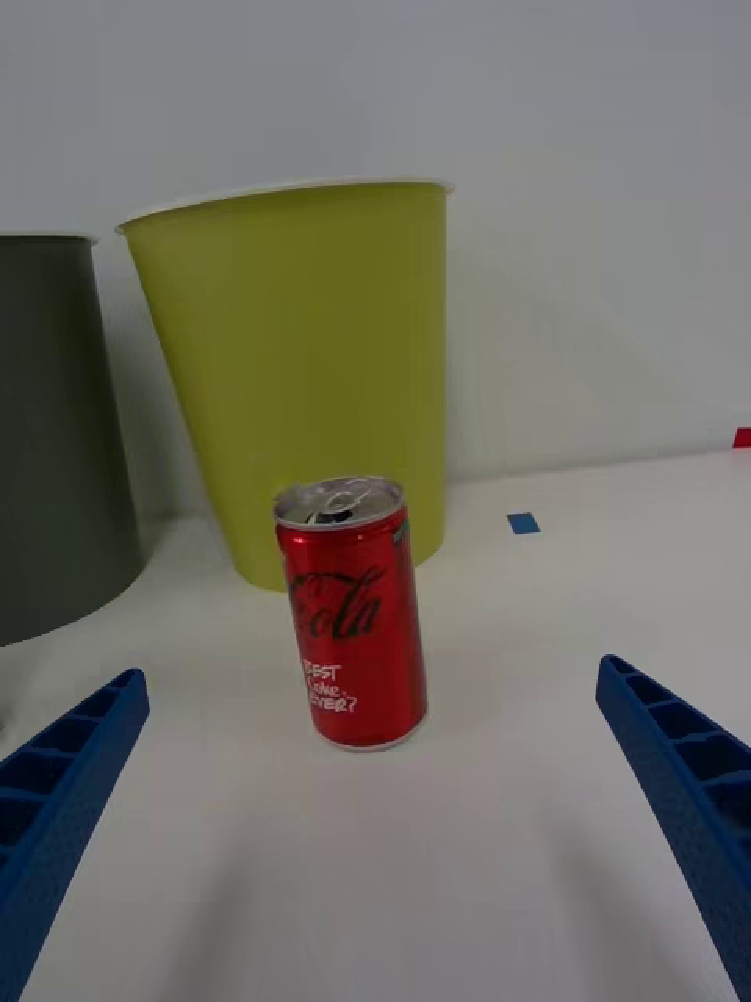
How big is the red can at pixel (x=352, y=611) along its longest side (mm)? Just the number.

109

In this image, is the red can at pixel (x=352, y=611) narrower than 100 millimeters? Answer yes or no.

yes

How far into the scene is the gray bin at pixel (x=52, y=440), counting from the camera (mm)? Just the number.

359

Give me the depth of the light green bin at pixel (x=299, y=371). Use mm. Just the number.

331

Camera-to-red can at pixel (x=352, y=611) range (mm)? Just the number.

226

